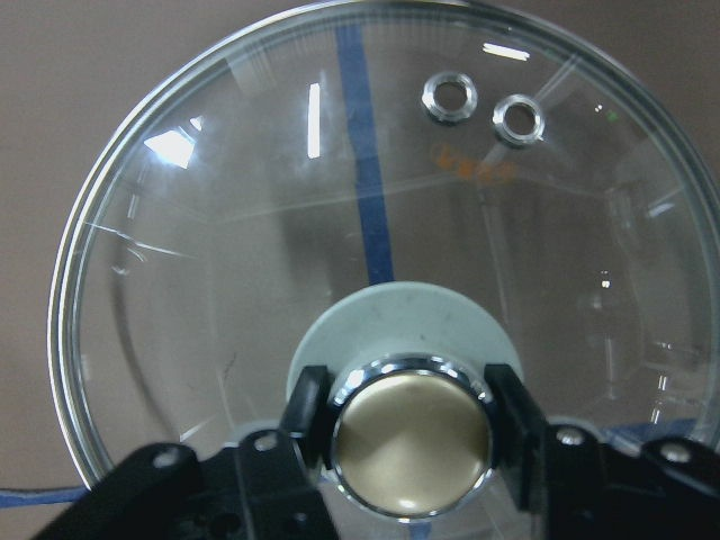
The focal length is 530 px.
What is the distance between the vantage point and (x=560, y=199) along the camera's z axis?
198mm

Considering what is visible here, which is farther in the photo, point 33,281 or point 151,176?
point 33,281

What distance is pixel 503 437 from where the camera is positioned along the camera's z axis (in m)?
0.132

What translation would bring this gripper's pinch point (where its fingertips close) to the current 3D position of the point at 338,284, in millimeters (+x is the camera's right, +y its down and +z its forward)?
(-24, -32, 50)

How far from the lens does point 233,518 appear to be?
0.100 m

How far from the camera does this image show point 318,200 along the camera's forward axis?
20.0 centimetres

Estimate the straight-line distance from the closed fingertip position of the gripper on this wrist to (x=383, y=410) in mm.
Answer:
39

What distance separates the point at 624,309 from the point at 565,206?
1.90 inches

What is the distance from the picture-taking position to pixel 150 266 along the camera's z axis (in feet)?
0.680

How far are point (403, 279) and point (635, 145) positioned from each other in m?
0.097

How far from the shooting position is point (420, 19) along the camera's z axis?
7.24 inches

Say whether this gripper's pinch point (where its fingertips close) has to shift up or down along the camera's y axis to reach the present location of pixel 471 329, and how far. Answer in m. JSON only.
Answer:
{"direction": "up", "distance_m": 0.022}

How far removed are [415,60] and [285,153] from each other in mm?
58

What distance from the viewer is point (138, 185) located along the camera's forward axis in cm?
20.1

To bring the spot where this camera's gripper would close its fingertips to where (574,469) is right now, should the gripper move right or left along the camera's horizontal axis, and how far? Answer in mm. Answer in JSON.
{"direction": "right", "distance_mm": 27}

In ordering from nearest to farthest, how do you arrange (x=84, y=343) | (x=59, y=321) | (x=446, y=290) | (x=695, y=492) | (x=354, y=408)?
(x=695, y=492), (x=354, y=408), (x=446, y=290), (x=59, y=321), (x=84, y=343)

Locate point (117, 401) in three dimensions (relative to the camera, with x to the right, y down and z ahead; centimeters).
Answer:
(-10.6, 5.6, 22.1)

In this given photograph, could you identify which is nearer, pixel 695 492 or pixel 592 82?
pixel 695 492

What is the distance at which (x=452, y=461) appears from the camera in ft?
0.400

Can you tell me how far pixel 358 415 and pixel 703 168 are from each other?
15.2cm

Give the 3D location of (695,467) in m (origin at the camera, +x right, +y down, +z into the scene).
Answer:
(0.061, 0.037, 0.098)

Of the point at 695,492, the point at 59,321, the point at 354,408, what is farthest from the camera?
the point at 59,321

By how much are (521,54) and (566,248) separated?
73 mm

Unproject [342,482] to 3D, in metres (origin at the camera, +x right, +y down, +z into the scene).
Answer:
(-0.006, 0.051, 0.125)

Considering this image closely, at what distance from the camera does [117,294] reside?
0.209 m

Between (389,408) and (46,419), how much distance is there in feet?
0.626

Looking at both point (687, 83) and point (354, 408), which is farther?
point (687, 83)
